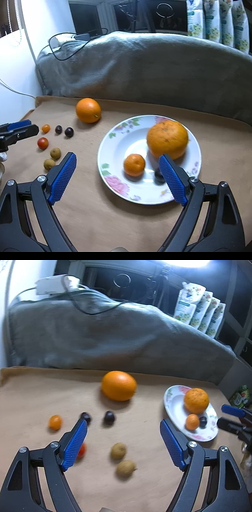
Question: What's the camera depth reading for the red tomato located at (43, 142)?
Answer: roughly 25.6 cm

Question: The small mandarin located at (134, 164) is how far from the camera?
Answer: roughly 17.9 cm

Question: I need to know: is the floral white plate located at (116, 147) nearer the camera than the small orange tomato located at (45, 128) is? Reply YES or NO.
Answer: YES

